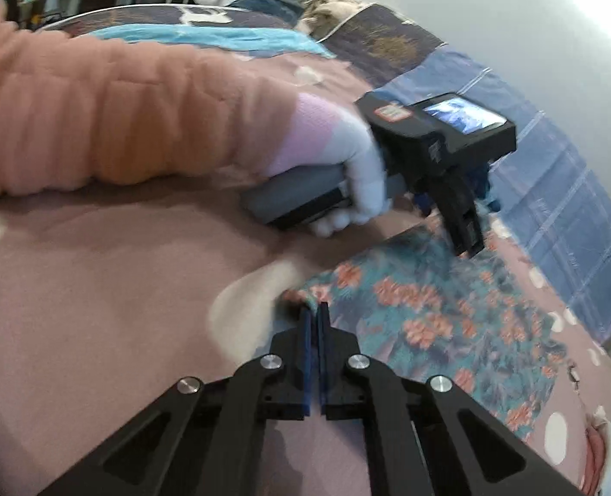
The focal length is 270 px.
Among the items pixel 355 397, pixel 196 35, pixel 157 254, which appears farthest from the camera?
pixel 196 35

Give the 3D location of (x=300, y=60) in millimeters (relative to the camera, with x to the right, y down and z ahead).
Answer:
(-15, -512, 595)

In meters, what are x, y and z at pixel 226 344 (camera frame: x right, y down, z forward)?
(-0.035, 0.043, 0.109)

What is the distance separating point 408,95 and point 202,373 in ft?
3.729

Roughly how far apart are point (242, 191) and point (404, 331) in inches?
5.45

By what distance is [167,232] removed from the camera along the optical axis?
0.431 ft

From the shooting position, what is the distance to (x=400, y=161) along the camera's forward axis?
0.143 meters

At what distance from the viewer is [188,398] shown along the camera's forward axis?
6.2cm

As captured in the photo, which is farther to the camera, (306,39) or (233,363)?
(306,39)

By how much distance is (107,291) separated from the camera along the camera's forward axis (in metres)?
0.098

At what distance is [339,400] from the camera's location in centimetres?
6.8

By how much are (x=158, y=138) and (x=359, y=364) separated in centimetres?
13.8

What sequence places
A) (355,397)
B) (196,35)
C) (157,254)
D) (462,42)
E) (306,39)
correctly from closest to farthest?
(355,397) → (157,254) → (196,35) → (306,39) → (462,42)

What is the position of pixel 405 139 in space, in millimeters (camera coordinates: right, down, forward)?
(53, -58, 126)

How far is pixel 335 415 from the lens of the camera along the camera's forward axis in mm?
68

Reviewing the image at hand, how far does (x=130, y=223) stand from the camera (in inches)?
4.86

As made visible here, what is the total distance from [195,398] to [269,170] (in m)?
0.123

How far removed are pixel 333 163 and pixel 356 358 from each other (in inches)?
4.14

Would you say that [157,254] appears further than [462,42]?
No

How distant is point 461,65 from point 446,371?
1.266 metres

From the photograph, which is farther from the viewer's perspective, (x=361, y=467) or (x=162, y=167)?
(x=162, y=167)

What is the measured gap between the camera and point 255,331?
4.57 inches

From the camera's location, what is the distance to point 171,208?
0.142 metres
